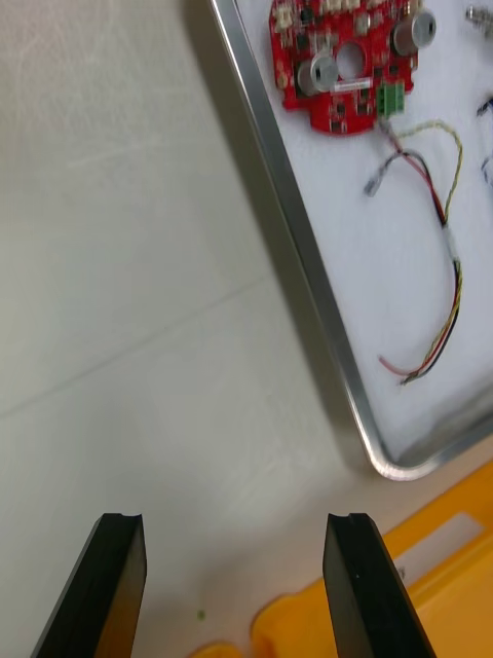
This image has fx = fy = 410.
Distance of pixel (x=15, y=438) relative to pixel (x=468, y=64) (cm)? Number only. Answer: 35.2
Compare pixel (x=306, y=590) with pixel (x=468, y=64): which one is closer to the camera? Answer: pixel (x=468, y=64)
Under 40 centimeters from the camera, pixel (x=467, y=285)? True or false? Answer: True.
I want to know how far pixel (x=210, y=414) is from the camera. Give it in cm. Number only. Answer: 24.5
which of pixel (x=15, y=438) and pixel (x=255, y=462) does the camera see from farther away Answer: pixel (x=255, y=462)
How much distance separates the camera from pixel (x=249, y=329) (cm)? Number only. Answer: 24.6
